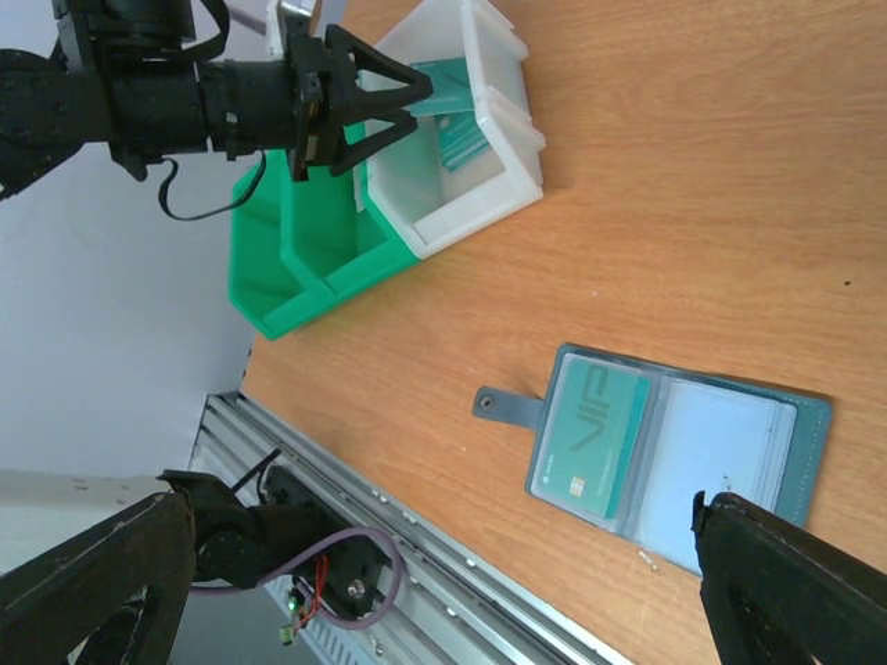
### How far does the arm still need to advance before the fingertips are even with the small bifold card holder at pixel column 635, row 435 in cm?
18.5

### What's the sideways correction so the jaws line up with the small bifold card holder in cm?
right by 11.0

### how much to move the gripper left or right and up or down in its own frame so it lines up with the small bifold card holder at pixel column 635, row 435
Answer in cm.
right by 11.0, down by 12.0

